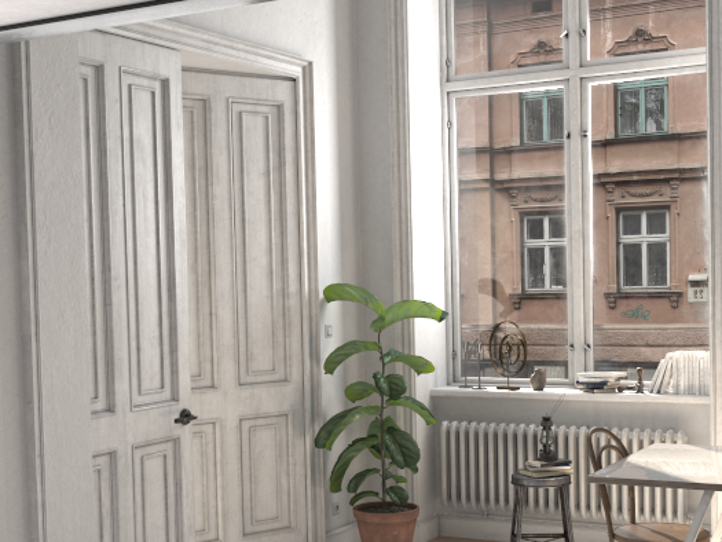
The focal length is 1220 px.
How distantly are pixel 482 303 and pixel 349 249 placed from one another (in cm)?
95

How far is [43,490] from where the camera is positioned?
5.14 m

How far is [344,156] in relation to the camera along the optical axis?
7553mm

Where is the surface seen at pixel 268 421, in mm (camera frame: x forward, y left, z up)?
(6943, 528, -863)

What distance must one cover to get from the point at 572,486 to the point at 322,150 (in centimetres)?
248

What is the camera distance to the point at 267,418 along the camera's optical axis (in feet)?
22.8

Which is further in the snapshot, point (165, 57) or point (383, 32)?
point (383, 32)

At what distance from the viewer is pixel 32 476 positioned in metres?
5.06

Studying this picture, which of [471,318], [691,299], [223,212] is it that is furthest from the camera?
[471,318]

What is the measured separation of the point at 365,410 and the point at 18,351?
250 cm

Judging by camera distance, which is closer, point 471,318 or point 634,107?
point 634,107

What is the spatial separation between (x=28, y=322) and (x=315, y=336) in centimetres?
237

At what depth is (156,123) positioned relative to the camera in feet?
19.6

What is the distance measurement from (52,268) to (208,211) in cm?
159

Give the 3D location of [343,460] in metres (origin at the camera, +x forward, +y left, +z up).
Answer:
(7.05, 0.10, -1.10)

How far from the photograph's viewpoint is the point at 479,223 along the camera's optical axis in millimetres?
7868

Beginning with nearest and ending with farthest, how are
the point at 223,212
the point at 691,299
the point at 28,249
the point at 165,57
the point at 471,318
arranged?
the point at 28,249
the point at 165,57
the point at 223,212
the point at 691,299
the point at 471,318

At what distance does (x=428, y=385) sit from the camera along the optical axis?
7684 mm

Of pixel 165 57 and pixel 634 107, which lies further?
pixel 634 107

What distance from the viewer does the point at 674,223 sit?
7279mm

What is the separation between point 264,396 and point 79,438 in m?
1.70

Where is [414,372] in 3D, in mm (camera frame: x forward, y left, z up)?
(7529, -331, -626)

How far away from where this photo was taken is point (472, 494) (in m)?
7.45
